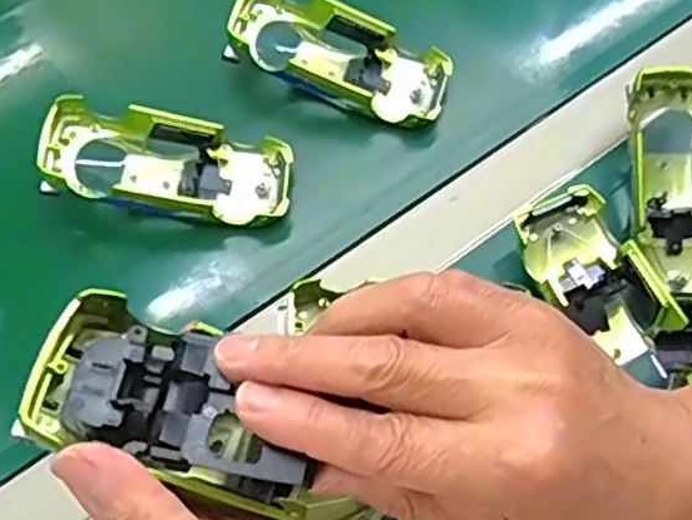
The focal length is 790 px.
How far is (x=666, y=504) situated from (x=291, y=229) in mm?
284

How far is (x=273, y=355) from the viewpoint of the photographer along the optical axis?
0.237 metres

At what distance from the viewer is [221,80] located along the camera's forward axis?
515mm

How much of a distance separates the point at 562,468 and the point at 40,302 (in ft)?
1.105

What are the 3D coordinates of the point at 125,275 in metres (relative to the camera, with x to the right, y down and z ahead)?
(-0.128, 0.009, 0.473)

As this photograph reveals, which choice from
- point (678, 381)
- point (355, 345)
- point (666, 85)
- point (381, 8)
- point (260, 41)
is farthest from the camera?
point (381, 8)

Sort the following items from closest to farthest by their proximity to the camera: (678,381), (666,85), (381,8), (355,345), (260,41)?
(355,345) → (678,381) → (666,85) → (260,41) → (381,8)

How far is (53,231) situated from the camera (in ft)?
1.557

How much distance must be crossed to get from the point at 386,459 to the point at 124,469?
0.076 meters

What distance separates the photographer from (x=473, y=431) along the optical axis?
0.221 m

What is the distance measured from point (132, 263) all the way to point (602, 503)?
0.328 metres

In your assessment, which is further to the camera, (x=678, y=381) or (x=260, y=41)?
(x=260, y=41)

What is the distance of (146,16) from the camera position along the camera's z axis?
1.767 feet

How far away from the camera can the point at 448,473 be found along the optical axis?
0.716 feet

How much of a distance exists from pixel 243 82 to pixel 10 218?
6.43 inches

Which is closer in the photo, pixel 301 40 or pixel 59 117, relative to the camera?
pixel 59 117

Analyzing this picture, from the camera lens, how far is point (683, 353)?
38.7cm

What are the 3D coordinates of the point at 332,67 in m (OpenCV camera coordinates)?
(-0.008, -0.120, 0.502)

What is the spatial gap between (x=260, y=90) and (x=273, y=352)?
31.1 cm

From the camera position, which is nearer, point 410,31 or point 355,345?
point 355,345

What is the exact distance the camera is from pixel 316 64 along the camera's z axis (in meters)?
0.502

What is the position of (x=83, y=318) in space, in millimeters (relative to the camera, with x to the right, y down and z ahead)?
(-87, 20, 270)

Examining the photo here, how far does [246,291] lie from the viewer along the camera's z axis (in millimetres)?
448
